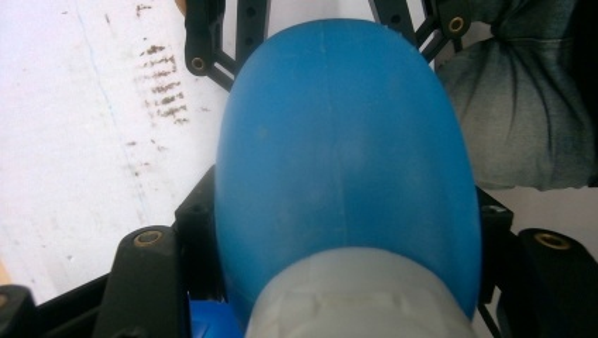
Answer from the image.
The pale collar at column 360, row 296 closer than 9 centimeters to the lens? yes
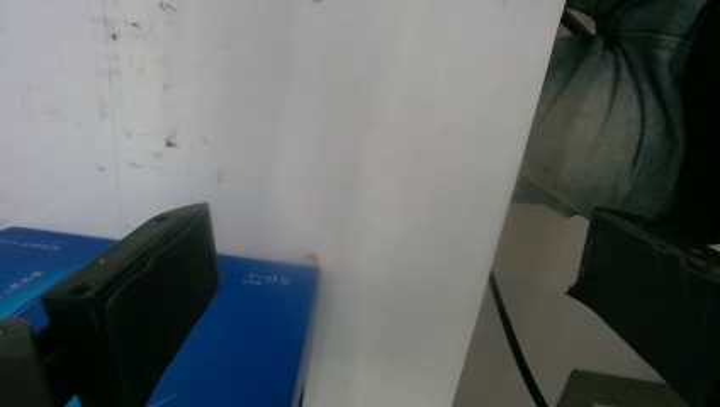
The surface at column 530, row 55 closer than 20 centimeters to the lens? no
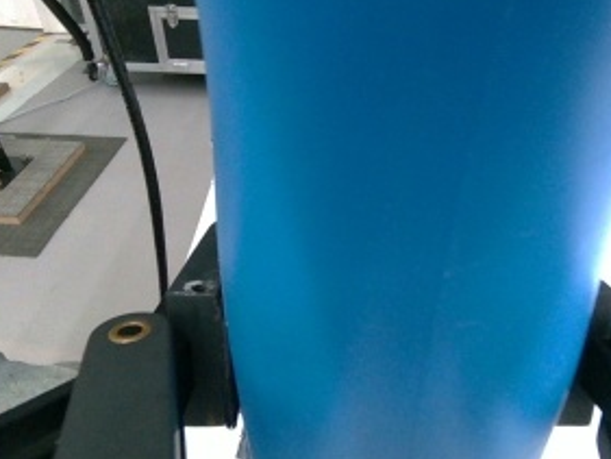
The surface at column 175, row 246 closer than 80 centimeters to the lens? no
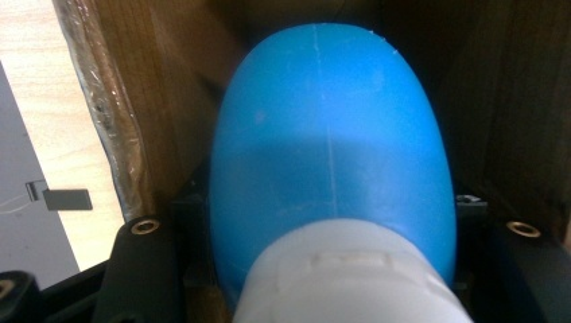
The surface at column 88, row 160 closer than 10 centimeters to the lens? no
